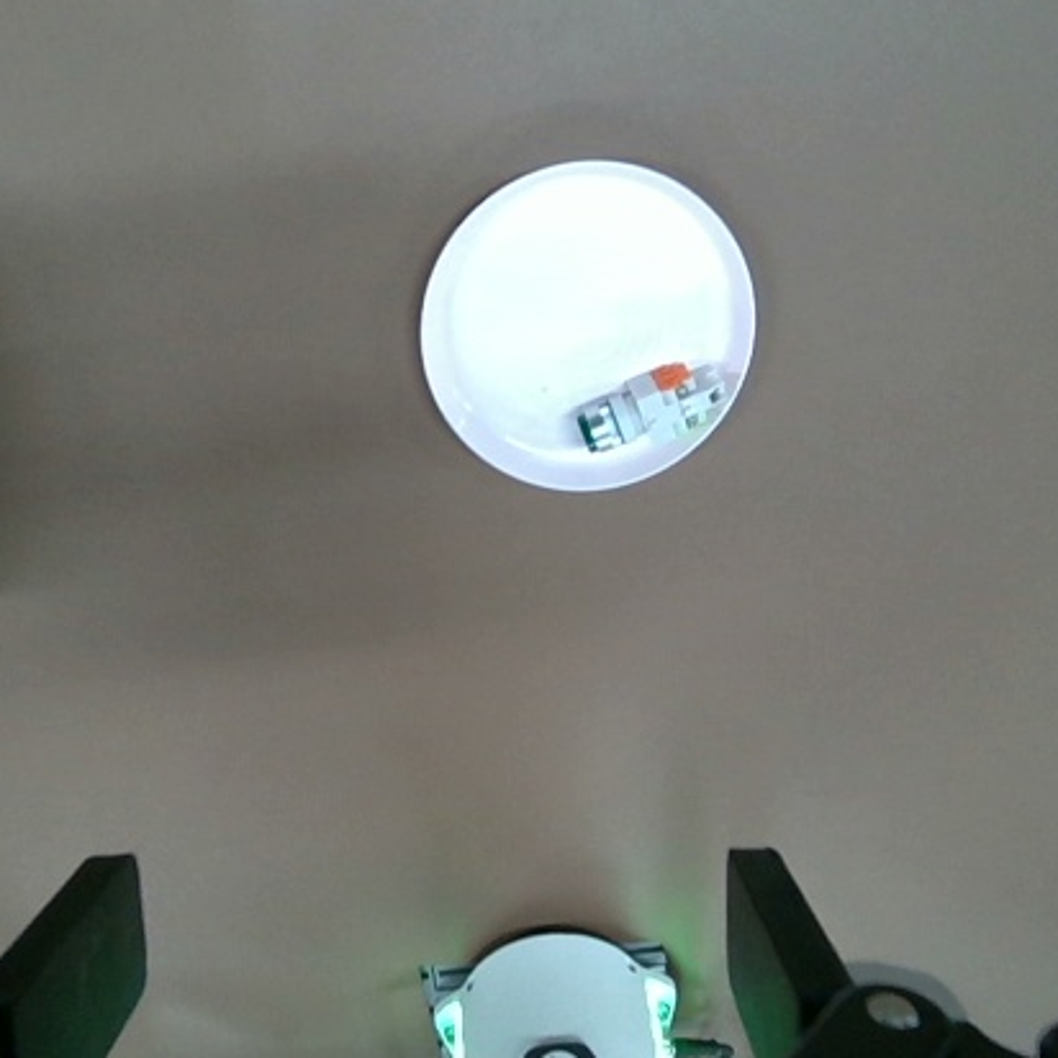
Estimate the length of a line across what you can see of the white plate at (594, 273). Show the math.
True size: about 18.4 cm
Edges: (422, 326), (753, 326)
Size in the image = 753 - 422 = 331 px
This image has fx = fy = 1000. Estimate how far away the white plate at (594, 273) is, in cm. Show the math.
Distance = focal length * true size / size in the image = 1000 * 18.4 / 331 = 55.6 cm
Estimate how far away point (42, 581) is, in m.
0.614
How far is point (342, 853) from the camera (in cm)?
71.2
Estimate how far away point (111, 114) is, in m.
0.507
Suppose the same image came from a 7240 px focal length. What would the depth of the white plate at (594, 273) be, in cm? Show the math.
Distance = focal length * true size / size in the image = 7240 * 18.4 / 331 = 402.5 cm
